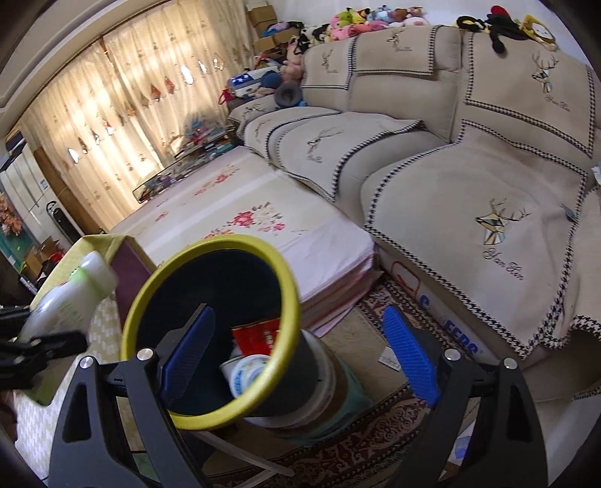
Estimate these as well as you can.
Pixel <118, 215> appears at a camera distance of 220 centimeters.
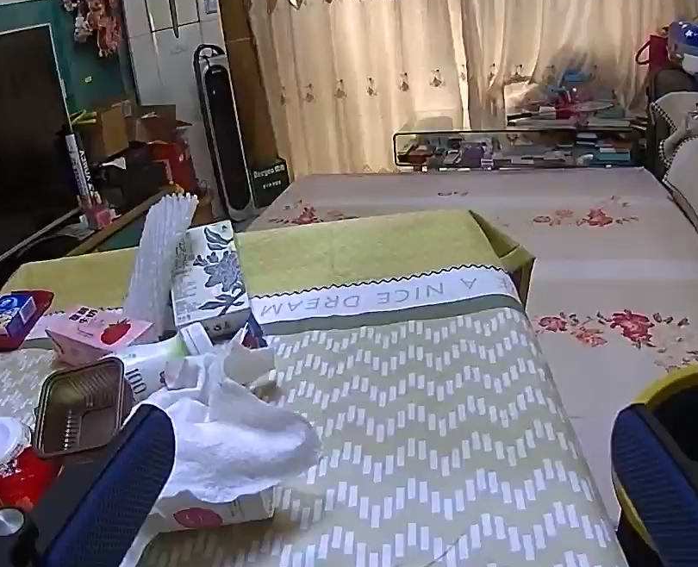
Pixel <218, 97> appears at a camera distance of 245 centimeters.
